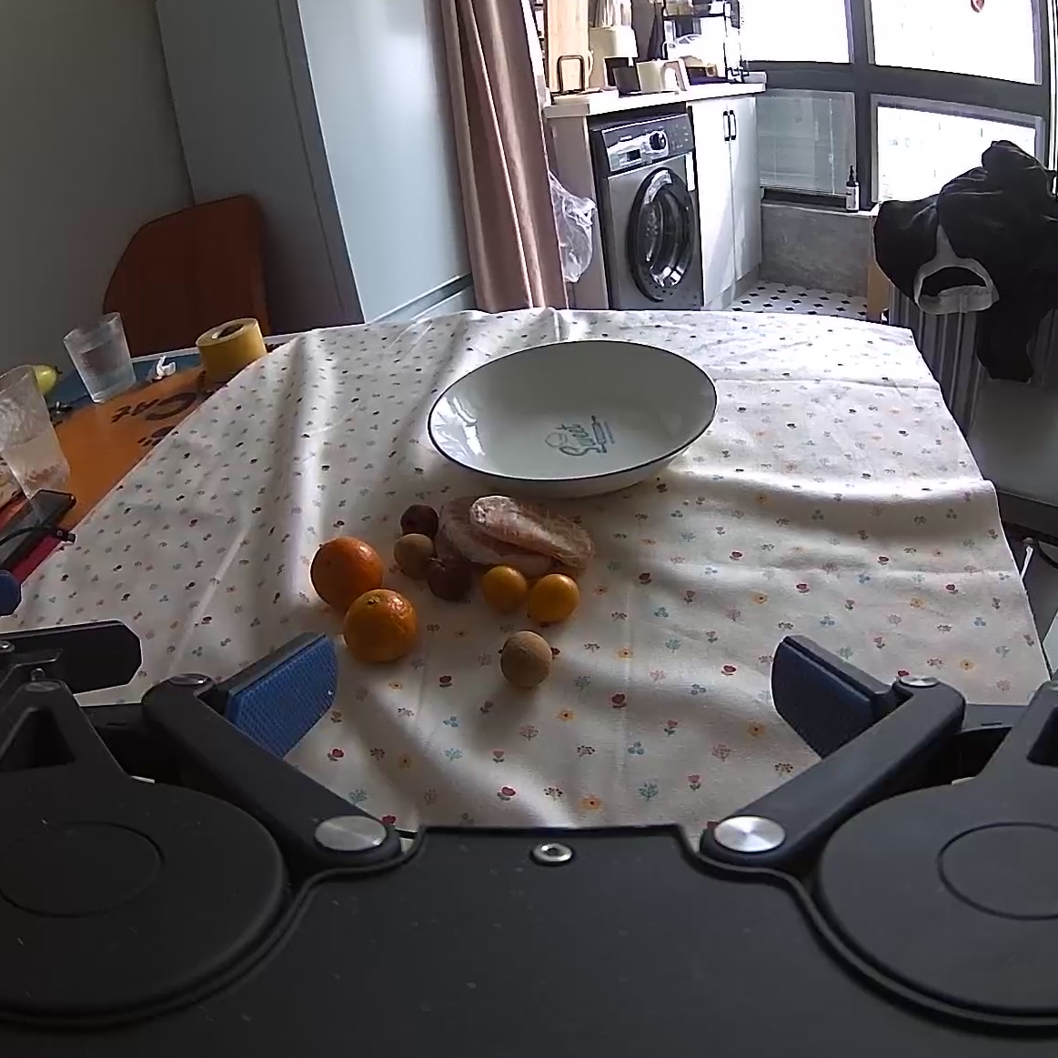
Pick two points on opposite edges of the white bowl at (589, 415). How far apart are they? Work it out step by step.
Physical size ~ 20.2 cm
Opposite edges: (428, 430), (715, 408)
Size in pixels = sqrt((715 - 428)**2 + (430 - 408)**2) = 288 px
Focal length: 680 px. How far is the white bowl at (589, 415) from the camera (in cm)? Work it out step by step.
Distance = focal length * physical size / size in pixels = 680 * 20.2 / 288 = 47.7 cm
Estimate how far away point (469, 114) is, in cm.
130.0
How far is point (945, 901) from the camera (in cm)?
4.1
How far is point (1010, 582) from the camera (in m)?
0.323
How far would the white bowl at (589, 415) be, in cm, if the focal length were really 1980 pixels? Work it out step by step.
Distance = focal length * physical size / size in pixels = 1980 * 20.2 / 288 = 138.9 cm
